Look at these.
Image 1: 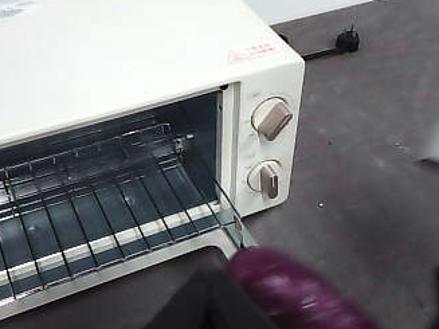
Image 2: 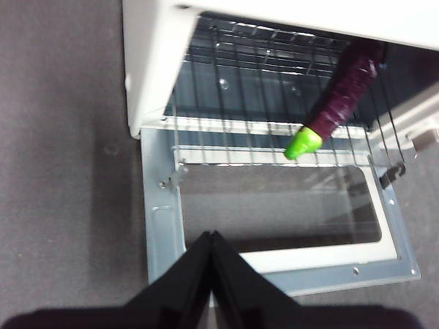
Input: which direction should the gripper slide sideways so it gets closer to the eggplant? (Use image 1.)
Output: right
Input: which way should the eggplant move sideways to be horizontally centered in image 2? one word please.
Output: left
